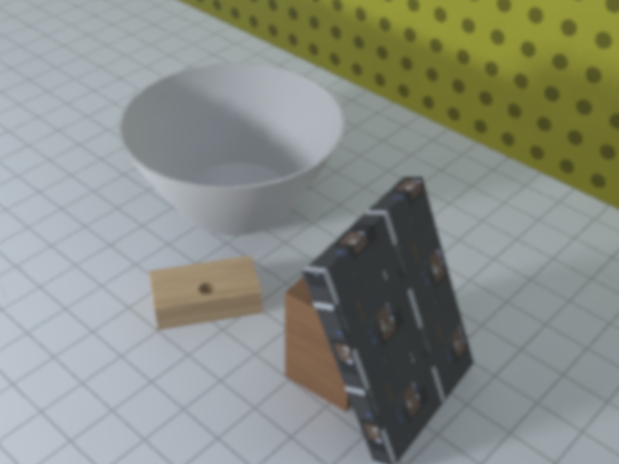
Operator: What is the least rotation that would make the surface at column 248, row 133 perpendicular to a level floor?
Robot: Around 29 degrees
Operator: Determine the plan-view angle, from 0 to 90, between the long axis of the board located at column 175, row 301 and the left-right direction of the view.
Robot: Around 14 degrees
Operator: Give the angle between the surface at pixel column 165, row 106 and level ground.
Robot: Around 65 degrees
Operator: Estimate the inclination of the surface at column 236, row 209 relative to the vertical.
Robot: Around 27 degrees
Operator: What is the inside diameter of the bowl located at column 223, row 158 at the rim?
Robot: Around 5.9 inches
